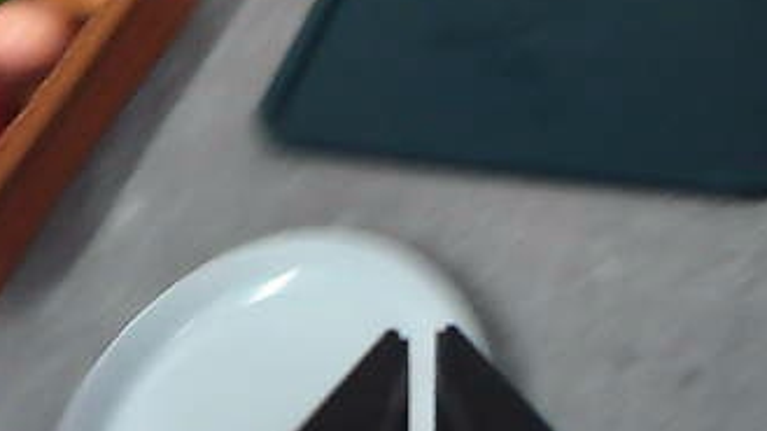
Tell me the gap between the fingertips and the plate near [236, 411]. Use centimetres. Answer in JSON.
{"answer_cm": 33.0}
